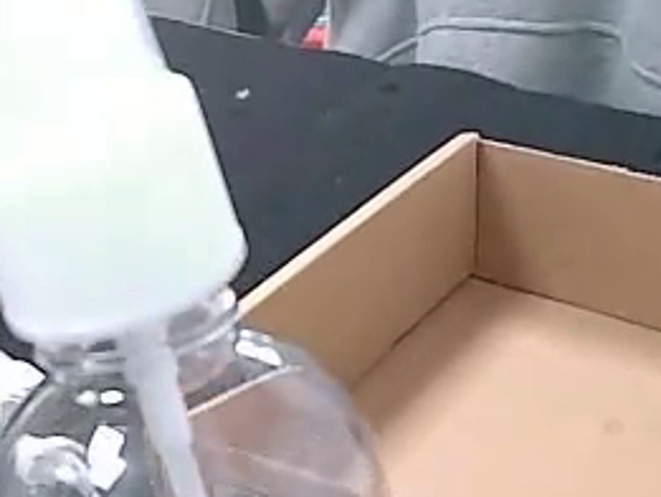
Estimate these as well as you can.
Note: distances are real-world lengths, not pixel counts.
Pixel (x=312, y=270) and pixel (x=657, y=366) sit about 4.5 inches from each other.
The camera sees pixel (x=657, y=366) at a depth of 13.8 inches.
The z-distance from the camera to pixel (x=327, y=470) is 4.5 inches.
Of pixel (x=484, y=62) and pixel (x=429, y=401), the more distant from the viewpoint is pixel (x=484, y=62).
